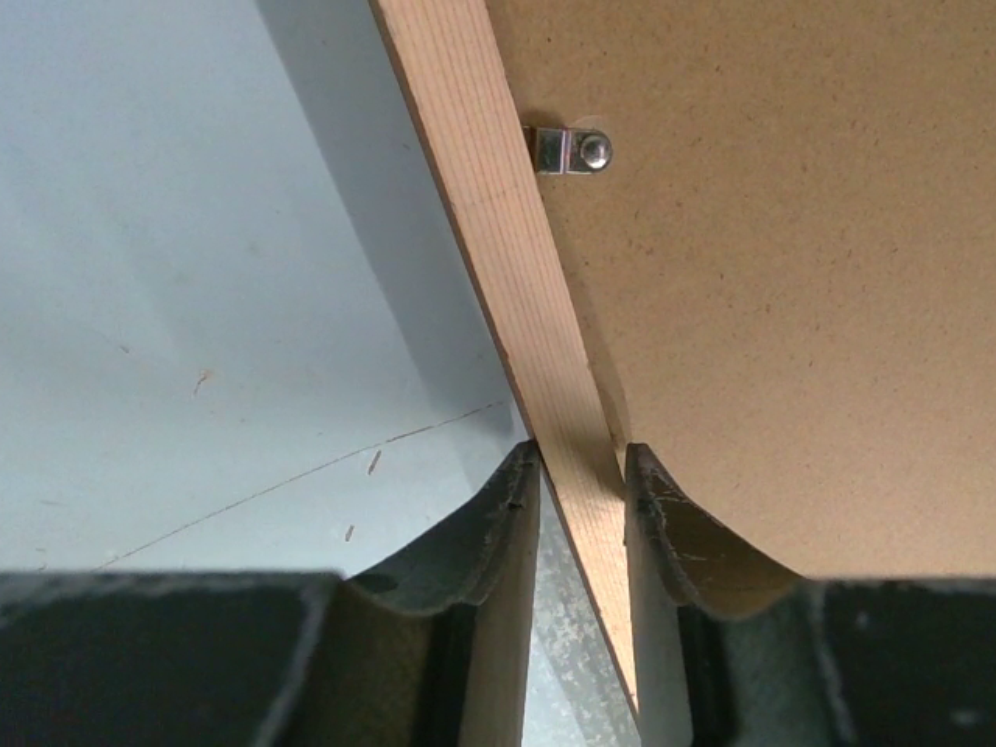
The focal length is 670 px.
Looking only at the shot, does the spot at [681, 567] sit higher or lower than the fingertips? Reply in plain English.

In the shot, the spot at [681, 567] appears lower than the fingertips.

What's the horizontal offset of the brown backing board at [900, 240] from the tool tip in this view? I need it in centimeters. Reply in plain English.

7.5 cm right, approximately.

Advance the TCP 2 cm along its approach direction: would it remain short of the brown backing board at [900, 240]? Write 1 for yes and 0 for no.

1

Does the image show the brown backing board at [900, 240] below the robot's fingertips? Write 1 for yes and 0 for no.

0.

